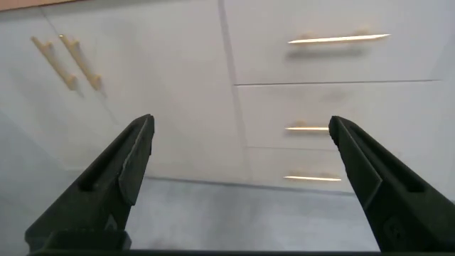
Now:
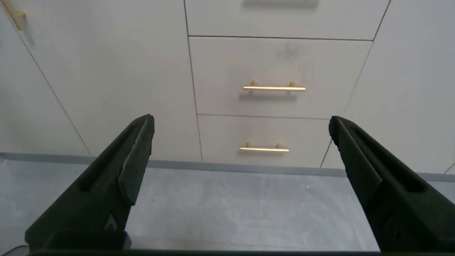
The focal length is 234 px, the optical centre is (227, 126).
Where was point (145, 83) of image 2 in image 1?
[197, 123]
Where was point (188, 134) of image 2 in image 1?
[236, 161]
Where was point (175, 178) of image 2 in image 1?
[226, 198]
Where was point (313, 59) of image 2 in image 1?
[363, 101]
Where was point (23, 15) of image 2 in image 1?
[99, 77]
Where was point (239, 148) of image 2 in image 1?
[286, 174]
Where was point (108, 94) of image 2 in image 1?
[165, 131]
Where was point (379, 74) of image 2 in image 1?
[443, 111]
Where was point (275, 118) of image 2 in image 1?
[322, 150]
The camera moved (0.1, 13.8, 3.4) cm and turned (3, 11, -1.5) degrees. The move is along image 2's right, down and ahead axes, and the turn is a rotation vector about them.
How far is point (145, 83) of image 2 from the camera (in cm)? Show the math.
Match in image 1: (197, 123)
Lens distortion: small
Without the rotation = (197, 123) rotated by (-3, -11, 1.5) degrees = (149, 134)
Disparity in y = 134 - 83 = 51 px
Pixels from centre = 134 - 126 = 8 px
Depth = (focal length * move down - pixels from centre * move ahead) / disparity = (234 * 13.8 - 8 * 3.4) / 51 = (3229.2 - 27.2) / 51 = 3202 / 51 = 62.8 cm
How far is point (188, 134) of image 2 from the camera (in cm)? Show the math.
Match in image 1: (236, 161)
Lens distortion: small
Without the rotation = (236, 161) rotated by (-3, -11, 1.5) degrees = (190, 174)
Disparity in y = 174 - 134 = 40 px
Pixels from centre = 174 - 126 = 48 px
Depth = (focal length * move down - pixels from centre * move ahead) / disparity = (234 * 13.8 - 48 * 3.4) / 40 = (3229.2 - 163.2) / 40 = 3066 / 40 = 76.7 cm
